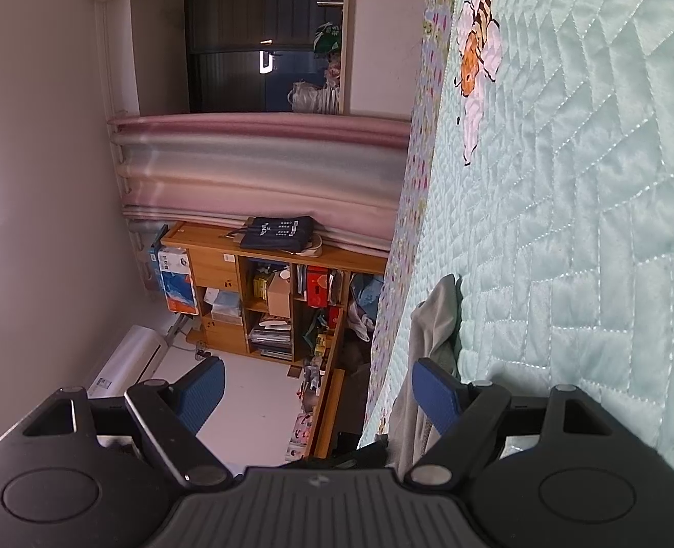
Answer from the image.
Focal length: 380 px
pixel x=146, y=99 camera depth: 225.2 centimeters
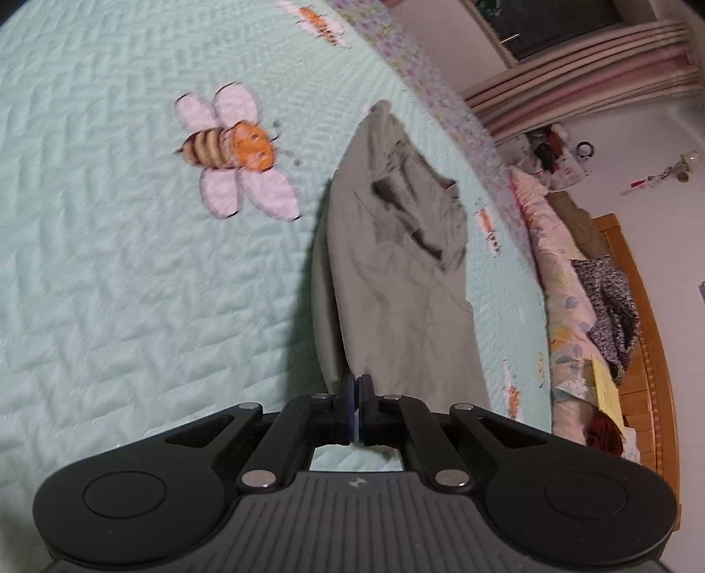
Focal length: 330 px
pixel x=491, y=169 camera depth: 108.7 centimeters
